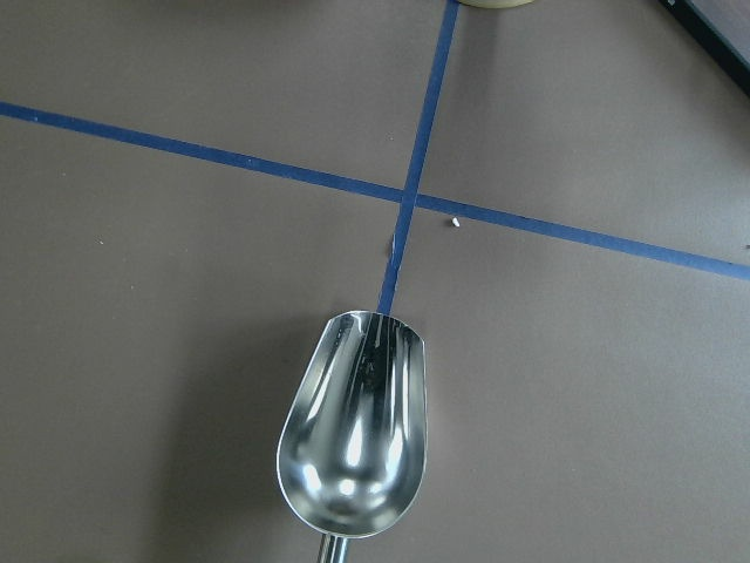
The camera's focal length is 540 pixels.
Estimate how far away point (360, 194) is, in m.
0.409
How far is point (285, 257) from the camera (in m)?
0.405
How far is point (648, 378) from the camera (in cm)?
40.3
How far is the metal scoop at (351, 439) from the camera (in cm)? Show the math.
True size ~ 14.9 cm
Opposite edges: (351, 312), (351, 537)
Size in the image = 537 - 312 = 225 px
Distance from the camera = focal length * true size / size in the image = 540 * 14.9 / 225 = 35.8 cm
